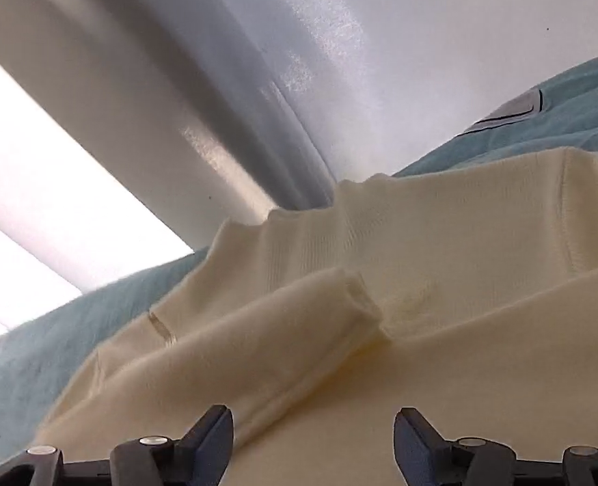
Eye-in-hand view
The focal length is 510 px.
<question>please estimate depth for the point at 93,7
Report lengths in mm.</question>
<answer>316</answer>
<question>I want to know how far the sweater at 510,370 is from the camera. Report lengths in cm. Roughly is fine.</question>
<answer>17</answer>
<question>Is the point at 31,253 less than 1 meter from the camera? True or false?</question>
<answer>True.</answer>
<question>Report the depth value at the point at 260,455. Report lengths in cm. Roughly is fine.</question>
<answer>21</answer>
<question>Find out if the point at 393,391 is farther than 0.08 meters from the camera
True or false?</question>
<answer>True.</answer>
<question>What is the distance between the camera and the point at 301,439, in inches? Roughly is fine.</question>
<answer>8</answer>
